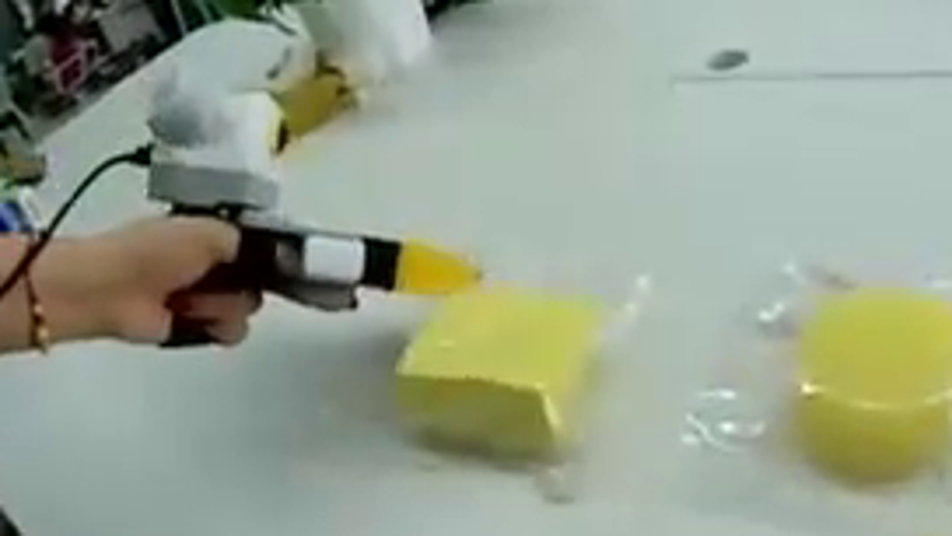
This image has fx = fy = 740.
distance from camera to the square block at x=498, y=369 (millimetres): 332
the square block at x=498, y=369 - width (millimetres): 89
